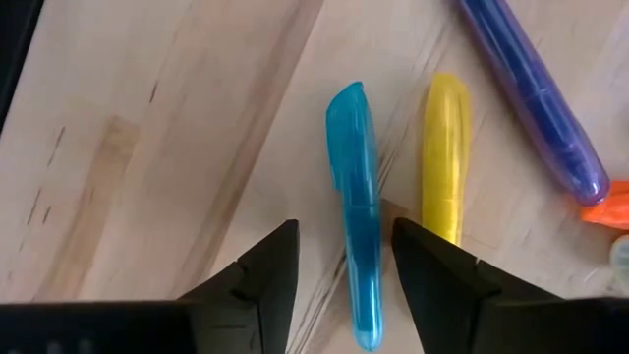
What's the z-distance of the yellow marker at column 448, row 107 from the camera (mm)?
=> Roughly 96mm
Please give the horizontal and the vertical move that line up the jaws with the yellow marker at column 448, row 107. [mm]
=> 29mm right / 42mm up
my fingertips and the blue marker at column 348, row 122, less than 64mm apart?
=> Yes
